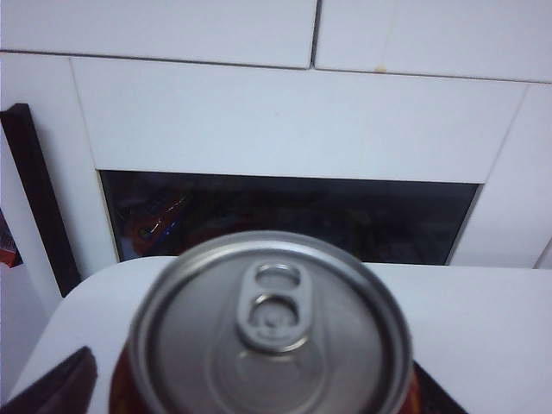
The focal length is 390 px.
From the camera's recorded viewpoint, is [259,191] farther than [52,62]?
Yes

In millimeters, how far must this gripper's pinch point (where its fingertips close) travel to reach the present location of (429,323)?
154

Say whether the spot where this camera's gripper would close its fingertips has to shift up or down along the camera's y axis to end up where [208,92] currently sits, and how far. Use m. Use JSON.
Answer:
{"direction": "up", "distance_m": 0.100}

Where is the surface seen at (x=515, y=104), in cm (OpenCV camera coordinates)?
(13.7, -5.9, 23.0)

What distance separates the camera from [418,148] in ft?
0.803

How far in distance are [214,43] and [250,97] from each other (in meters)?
0.033

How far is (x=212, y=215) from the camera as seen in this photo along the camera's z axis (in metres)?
0.271

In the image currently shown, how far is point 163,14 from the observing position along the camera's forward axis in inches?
7.70

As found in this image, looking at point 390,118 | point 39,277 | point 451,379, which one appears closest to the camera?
point 451,379

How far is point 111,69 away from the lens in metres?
0.210

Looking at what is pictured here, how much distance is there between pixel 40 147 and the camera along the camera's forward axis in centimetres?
23.1

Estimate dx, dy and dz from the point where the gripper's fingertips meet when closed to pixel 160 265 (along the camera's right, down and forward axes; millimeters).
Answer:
(-64, -1, 141)

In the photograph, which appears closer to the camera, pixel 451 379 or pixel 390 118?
pixel 451 379

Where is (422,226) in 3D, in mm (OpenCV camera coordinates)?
(102, 15, 283)

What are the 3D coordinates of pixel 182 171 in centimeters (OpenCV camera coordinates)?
(-6.2, -2.2, 24.9)

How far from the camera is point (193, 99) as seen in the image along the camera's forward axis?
22.1cm

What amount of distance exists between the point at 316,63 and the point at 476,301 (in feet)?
0.542

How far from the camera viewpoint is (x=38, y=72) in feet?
0.686

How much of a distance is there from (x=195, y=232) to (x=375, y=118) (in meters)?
0.144

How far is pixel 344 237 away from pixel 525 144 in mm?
129

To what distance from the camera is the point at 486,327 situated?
8.55 inches

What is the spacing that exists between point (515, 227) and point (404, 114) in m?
0.130

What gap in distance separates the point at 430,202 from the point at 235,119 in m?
0.145

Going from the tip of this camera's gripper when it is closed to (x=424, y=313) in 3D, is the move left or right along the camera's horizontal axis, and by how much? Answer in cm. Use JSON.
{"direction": "right", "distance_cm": 9.0}

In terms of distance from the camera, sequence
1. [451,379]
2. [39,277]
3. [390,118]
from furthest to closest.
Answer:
[39,277] > [390,118] > [451,379]

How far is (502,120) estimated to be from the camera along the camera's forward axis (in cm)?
23.5

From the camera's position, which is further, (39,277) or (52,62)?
(39,277)
